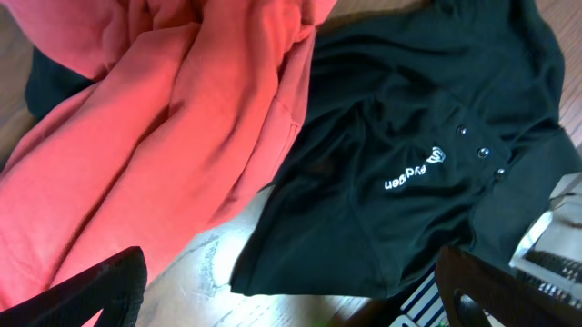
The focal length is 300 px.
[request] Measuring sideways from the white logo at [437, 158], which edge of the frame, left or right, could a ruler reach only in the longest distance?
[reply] Left.
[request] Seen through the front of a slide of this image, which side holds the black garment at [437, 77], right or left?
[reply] Right.
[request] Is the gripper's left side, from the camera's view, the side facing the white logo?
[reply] No.
